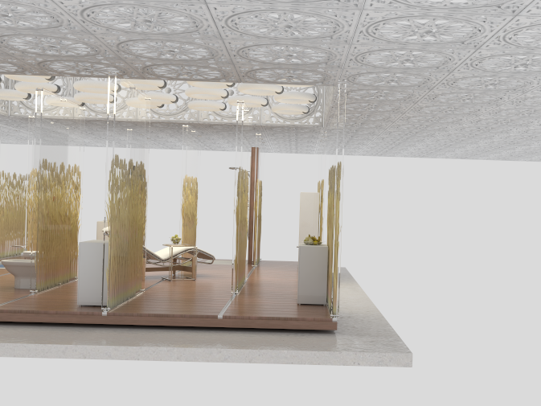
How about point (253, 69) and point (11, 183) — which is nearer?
point (253, 69)

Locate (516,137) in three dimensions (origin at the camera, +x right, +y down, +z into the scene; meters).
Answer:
(5.12, -1.37, 14.56)

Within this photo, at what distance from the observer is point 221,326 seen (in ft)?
25.4

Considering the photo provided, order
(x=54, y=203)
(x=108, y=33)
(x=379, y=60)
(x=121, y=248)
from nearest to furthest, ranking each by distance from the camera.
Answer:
(x=108, y=33) → (x=379, y=60) → (x=121, y=248) → (x=54, y=203)

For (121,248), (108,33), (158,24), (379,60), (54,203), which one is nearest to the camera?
(158,24)

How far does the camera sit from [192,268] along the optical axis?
38.1ft

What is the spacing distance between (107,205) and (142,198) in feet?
4.98

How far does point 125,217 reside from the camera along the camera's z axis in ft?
27.9

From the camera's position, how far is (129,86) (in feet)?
27.8

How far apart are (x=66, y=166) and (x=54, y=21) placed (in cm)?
399

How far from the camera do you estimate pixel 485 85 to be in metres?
8.75

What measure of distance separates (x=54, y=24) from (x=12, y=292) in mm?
4102

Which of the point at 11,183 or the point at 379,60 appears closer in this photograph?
the point at 379,60

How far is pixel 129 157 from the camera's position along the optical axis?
8572mm

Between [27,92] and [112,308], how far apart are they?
5878mm

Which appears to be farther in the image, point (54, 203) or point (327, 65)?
point (54, 203)

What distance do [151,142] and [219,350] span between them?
1318 cm

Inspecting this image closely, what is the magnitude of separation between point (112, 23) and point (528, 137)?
10398 mm

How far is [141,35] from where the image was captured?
6.91 meters

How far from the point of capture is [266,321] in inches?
304

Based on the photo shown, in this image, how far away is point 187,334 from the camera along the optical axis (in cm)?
751

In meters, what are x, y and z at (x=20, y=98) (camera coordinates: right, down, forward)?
(-4.57, -1.91, 13.43)

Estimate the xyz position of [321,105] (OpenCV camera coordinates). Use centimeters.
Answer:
(102, -193, 1414)
